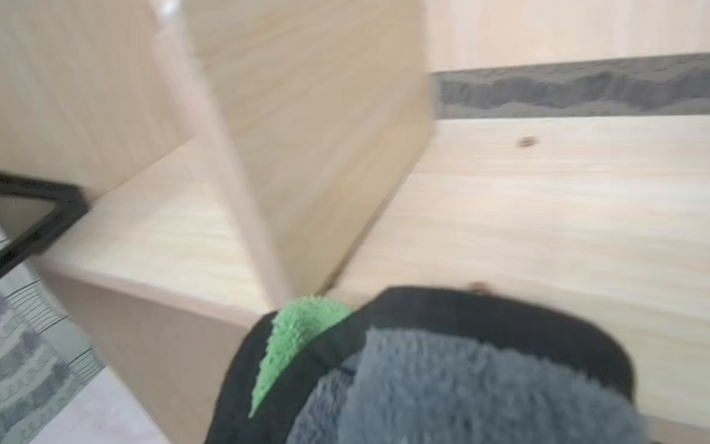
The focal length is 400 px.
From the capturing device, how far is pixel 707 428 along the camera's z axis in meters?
0.083

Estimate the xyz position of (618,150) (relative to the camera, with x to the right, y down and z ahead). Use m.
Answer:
(0.120, -0.030, 0.172)

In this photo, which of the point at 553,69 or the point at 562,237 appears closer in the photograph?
the point at 562,237

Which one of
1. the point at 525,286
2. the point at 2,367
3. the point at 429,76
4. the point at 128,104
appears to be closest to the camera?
the point at 525,286

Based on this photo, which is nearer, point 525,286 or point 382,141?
point 525,286

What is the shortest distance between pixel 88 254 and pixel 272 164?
156mm

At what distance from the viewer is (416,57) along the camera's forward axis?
19.8cm

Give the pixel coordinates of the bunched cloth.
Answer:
(477,435)

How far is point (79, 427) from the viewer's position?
48.4 centimetres

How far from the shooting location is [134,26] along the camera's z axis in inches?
11.30

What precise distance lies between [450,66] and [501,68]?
0.026m

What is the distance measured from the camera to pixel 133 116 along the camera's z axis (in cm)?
29.2

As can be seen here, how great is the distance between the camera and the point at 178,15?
3.71 inches

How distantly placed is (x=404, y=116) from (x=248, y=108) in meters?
0.098

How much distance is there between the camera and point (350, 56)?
0.150 metres

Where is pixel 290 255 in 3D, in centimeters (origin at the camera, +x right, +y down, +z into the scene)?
(-2.0, 1.0, 13.2)

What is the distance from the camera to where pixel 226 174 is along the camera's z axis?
0.113m

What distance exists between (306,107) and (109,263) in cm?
14.1
